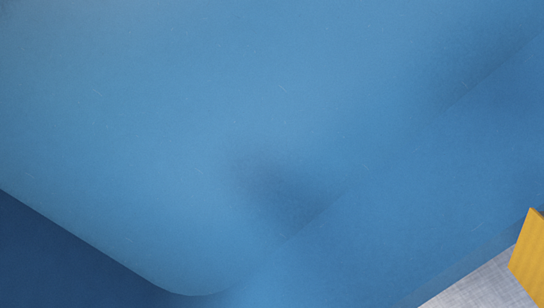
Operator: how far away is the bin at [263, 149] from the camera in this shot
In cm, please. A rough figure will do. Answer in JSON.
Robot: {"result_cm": 19}
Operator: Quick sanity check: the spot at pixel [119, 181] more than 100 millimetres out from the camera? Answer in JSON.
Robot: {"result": true}
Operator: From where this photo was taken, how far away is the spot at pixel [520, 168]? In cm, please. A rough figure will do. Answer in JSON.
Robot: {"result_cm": 13}
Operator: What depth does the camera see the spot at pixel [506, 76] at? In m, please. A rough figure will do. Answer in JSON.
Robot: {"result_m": 0.17}
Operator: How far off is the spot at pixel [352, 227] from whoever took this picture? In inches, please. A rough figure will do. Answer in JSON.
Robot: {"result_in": 7}
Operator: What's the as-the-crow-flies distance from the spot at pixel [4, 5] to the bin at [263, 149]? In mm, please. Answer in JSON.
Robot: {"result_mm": 119}
